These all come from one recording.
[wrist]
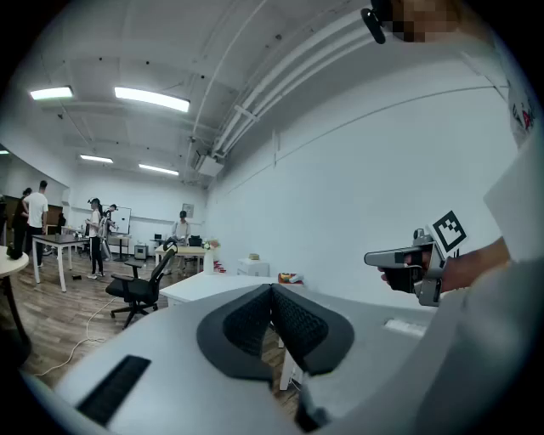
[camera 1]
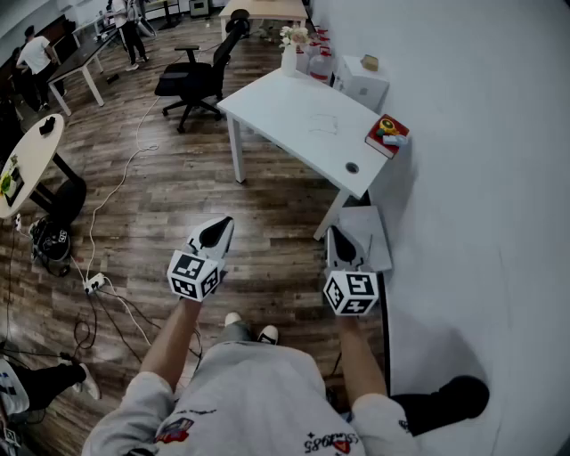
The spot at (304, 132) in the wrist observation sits 1.38 m from the camera.
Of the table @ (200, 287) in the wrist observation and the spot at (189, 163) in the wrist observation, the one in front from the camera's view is the table @ (200, 287) in the wrist observation.
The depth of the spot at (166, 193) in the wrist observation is 4.33 m.
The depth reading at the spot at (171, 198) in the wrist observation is 4.47 m.
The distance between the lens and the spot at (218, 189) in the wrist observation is 3.95 m.
